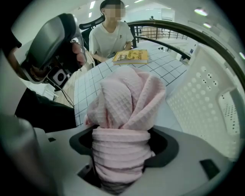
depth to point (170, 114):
0.19 m.
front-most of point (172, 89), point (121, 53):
Point (172, 89).
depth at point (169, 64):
0.29 m.
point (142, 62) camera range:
0.32 m.
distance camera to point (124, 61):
0.34 m.
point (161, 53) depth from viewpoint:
0.35 m.
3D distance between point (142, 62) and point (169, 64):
0.19 m.
